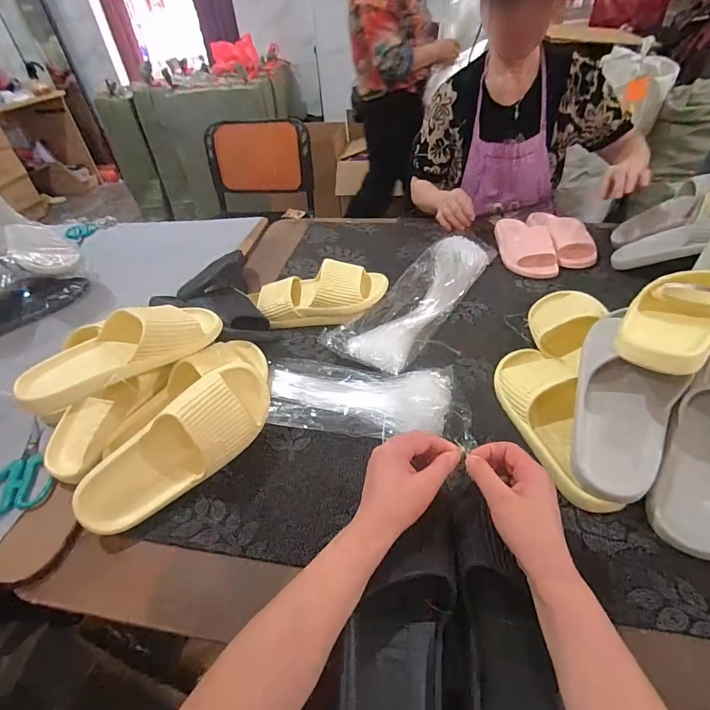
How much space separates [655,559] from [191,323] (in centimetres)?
60.5

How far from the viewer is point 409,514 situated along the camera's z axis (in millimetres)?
371

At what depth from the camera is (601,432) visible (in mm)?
455

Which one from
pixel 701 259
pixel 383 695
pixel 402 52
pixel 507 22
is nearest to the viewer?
pixel 383 695

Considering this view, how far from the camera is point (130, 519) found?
45.1cm

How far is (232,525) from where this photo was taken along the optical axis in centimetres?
46.4

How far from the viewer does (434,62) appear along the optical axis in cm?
151.2

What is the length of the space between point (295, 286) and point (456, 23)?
152.2 cm

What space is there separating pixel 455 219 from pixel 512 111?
359 mm

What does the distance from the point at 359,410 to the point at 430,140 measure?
86.8 cm

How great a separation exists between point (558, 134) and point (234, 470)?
3.639ft

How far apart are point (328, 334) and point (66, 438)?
393mm

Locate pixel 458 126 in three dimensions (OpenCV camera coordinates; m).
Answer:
(0.275, -0.605, 1.050)

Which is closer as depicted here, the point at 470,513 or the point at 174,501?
the point at 470,513

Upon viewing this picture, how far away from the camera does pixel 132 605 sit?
0.422 meters

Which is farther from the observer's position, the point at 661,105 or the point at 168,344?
the point at 661,105

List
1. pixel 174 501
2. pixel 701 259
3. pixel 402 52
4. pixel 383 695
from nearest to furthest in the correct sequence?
pixel 383 695, pixel 174 501, pixel 701 259, pixel 402 52

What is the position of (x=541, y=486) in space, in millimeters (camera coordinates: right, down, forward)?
(171, 120, 363)

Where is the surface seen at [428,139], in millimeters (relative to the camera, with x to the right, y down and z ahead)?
(202, -593, 1088)

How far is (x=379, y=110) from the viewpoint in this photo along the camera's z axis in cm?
167.6

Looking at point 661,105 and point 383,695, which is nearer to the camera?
point 383,695

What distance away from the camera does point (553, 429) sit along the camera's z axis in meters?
0.517

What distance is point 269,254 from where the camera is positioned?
3.312 feet
